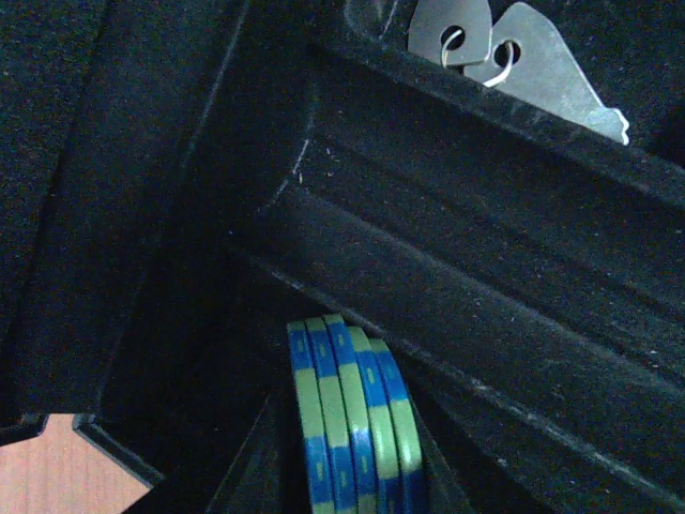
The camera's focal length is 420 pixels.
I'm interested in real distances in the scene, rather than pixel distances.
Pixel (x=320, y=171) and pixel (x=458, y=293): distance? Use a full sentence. The direct distance between pixel (x=320, y=171) and pixel (x=458, y=293) works out to 3.9 cm.
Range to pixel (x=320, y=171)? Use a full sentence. Seen from the camera, pixel (x=320, y=171) lies at a depth of 9.1 cm.
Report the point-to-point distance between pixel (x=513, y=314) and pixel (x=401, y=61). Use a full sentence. As the crow flies, pixel (x=513, y=314) to pixel (x=401, y=61) is 5.3 cm.
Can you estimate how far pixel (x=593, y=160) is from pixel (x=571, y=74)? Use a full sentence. The direct distance between pixel (x=571, y=74) and pixel (x=593, y=160) works out to 2.4 cm.
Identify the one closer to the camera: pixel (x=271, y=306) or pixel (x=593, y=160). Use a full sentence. Of pixel (x=271, y=306) and pixel (x=593, y=160), the shallower in depth is pixel (x=593, y=160).
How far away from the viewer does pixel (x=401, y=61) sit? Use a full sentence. Pixel (x=401, y=61) appears at a camera distance of 7.3 cm.
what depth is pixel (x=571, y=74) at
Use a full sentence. Pixel (x=571, y=74) appears at a camera distance of 8.0 cm.
